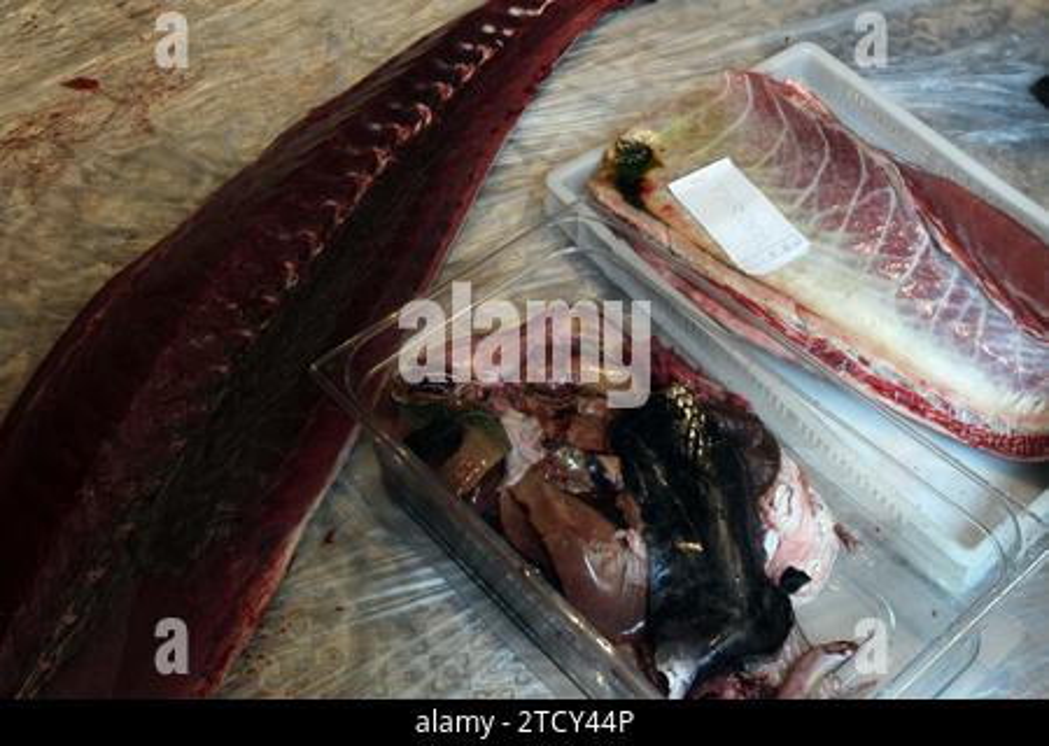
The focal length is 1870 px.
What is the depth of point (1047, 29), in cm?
122.3
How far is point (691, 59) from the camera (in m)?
1.172
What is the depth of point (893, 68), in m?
1.188
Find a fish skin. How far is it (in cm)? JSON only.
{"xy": [698, 542], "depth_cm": 84.7}
